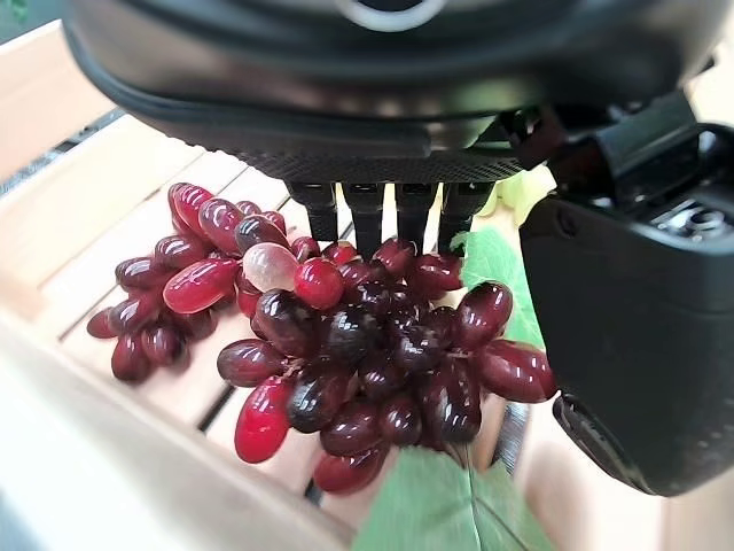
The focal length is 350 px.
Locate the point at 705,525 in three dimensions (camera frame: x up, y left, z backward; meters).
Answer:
(-0.083, -0.112, -0.121)

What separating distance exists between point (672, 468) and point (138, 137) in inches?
14.15

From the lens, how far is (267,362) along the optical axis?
13.8 centimetres

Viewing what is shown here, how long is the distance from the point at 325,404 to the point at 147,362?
0.111 metres

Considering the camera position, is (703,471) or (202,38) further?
(703,471)

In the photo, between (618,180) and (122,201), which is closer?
(618,180)

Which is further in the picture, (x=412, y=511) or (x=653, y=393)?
(x=412, y=511)

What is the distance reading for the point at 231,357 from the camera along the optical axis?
0.141 metres

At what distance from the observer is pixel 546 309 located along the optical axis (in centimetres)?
7.4

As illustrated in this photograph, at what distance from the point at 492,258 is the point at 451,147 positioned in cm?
13.1

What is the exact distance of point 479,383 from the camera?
130 mm

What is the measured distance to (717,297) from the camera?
0.048m

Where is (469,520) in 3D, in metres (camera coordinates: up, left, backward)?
(-0.088, -0.031, -0.133)

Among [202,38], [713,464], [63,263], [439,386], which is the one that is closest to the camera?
[202,38]

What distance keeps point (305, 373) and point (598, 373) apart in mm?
93

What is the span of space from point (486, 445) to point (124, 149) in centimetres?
32.4

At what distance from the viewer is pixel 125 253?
251 millimetres

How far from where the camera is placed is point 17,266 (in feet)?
0.730

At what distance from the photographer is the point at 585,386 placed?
0.245ft

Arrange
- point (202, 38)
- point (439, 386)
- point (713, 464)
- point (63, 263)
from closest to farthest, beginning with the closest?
point (202, 38) → point (713, 464) → point (439, 386) → point (63, 263)

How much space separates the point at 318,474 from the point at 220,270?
10.3cm

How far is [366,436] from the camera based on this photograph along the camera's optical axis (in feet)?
0.414

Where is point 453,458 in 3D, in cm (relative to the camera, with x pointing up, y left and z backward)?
(-6.4, -2.5, -13.2)
